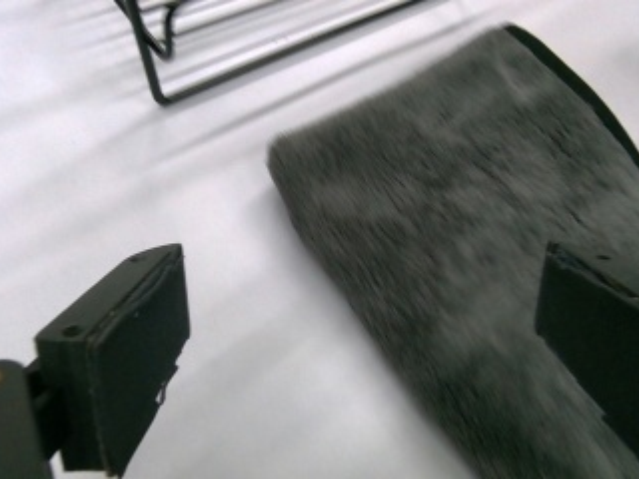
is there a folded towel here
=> Yes
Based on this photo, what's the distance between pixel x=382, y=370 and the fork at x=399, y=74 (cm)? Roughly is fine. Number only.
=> Fork not found
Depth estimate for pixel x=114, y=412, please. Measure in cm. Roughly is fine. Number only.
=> 7
